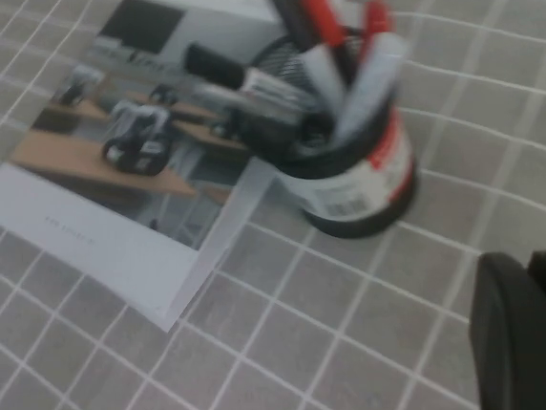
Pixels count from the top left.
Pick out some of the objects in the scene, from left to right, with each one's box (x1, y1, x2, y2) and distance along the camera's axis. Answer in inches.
- marker pen: [184, 43, 320, 112]; 11.7 in
- black pen cup: [252, 37, 417, 238]; 12.3 in
- marker pen: [331, 32, 409, 148]; 10.4 in

